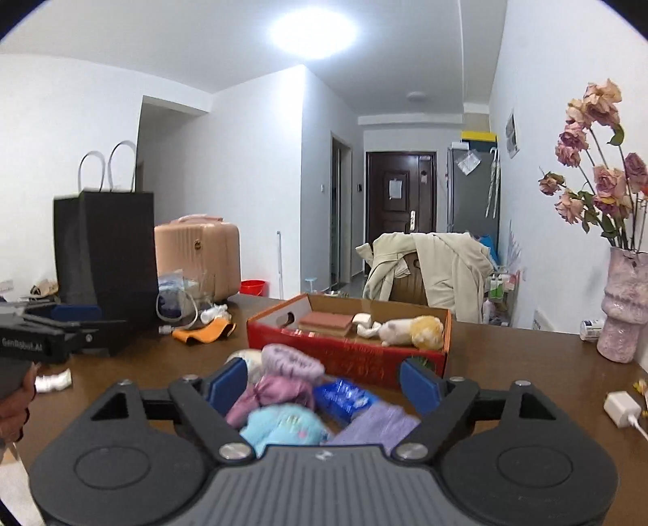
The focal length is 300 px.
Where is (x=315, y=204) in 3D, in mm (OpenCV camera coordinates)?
(-123, -982, 3301)

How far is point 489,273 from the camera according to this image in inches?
42.54

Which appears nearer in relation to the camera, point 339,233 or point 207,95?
point 207,95

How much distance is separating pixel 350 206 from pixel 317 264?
1337 mm

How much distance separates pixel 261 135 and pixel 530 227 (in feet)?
9.086

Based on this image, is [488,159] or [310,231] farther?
[310,231]

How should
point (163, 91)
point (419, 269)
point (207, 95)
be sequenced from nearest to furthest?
point (419, 269)
point (163, 91)
point (207, 95)

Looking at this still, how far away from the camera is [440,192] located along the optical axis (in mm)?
4379

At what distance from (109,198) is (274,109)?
9.691 feet

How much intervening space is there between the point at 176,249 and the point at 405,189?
4.467 m

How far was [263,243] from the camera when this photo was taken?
322.7cm

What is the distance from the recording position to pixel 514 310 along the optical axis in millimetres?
1816

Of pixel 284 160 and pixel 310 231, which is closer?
pixel 284 160

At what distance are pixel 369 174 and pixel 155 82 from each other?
11.802 feet

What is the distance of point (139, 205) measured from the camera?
57.9cm

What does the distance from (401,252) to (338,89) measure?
10.390ft

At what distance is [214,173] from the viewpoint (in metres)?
3.278

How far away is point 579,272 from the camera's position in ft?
2.649

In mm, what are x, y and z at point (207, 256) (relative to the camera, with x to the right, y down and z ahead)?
(-315, -95, 755)

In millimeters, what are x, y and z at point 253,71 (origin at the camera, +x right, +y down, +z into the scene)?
(-823, -2488, 2658)

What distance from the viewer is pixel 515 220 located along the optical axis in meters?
1.923

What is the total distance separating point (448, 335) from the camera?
436mm

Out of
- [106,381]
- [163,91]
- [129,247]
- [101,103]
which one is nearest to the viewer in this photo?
[106,381]
